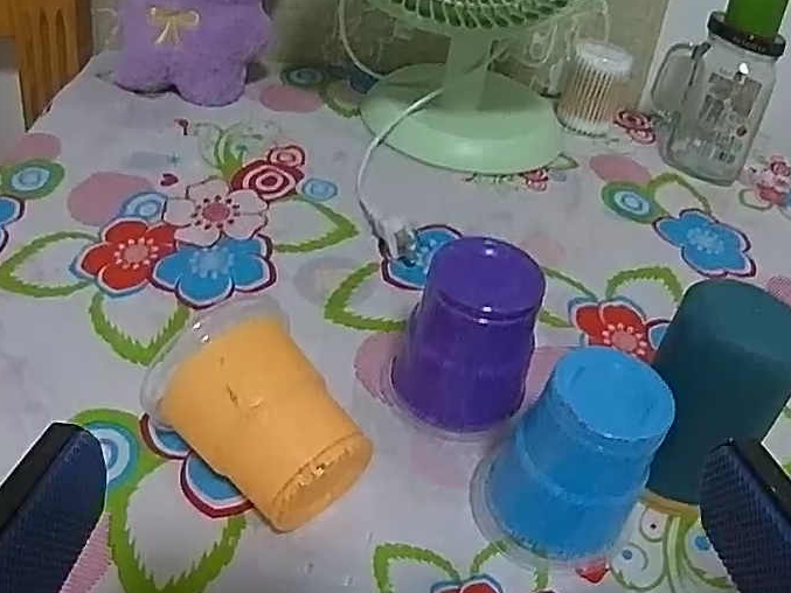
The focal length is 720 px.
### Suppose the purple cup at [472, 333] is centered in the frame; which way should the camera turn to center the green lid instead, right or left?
Right

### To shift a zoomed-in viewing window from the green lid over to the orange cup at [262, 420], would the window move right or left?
Left

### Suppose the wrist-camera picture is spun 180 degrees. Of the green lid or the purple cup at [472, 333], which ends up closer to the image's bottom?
The green lid

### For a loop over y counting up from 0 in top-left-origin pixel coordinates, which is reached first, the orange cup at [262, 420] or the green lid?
The green lid

